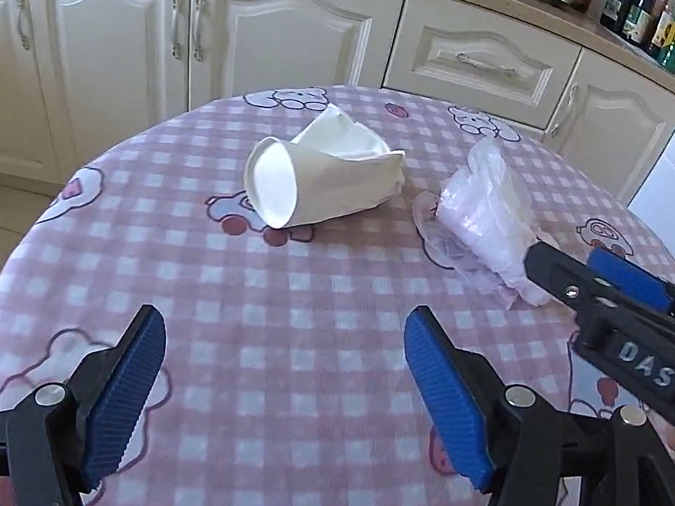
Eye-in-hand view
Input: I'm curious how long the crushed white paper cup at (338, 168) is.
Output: 4 inches.
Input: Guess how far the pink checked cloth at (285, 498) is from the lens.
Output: 6 inches.
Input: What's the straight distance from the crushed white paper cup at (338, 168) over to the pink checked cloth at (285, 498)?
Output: 7 inches.
